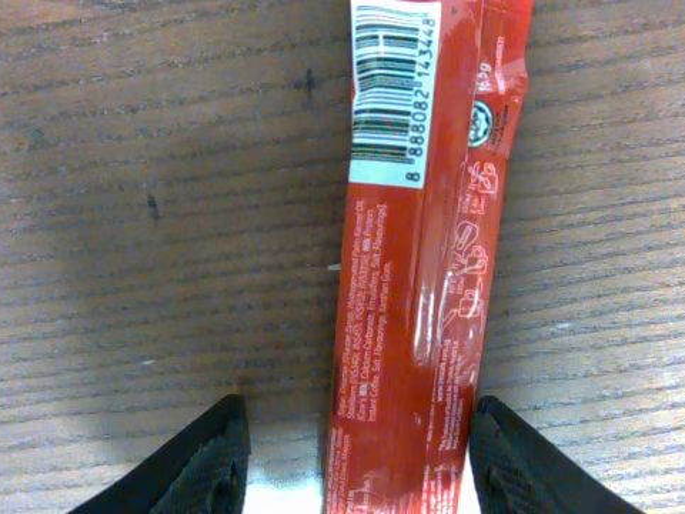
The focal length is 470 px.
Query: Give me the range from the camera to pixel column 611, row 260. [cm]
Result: ~9.3 cm
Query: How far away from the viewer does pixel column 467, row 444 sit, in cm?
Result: ~9.0 cm
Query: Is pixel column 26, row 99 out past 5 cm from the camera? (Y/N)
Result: Y
